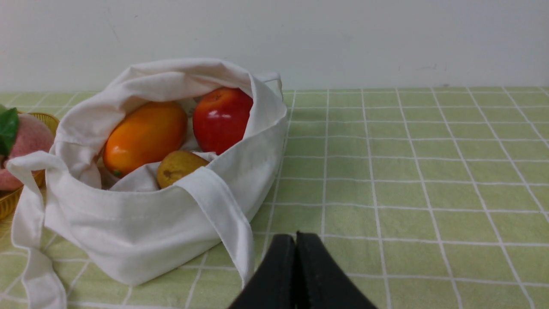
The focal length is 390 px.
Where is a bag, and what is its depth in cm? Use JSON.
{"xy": [142, 232], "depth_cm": 27.8}
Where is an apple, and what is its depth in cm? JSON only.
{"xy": [221, 117], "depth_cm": 38.6}
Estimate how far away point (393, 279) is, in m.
0.29
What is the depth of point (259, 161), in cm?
31.1
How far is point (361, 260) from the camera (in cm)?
30.9
